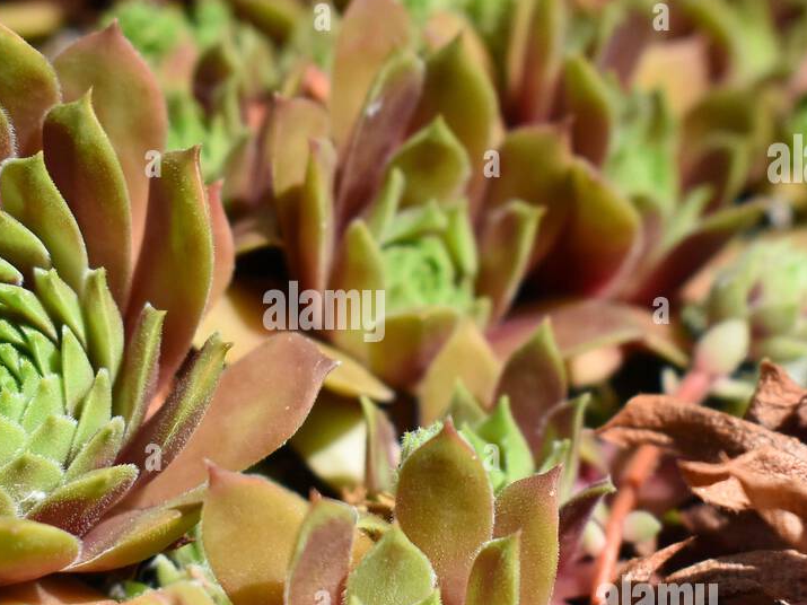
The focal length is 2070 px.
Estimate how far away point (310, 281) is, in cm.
25.2
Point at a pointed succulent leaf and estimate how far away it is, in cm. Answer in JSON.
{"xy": [446, 509], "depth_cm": 21.5}
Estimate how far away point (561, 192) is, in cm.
26.6
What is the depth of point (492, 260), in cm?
26.3
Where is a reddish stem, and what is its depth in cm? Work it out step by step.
Position in the image: (633, 485)
Opposite edges: (589, 597), (699, 368)
Size in pixels = √((699 - 589)² + (597 - 368)²) = 254 px
Real size ≈ 3.0 cm
Depth = focal length · real size / size in pixels = 2070 · 3.0 / 254 = 24.4 cm
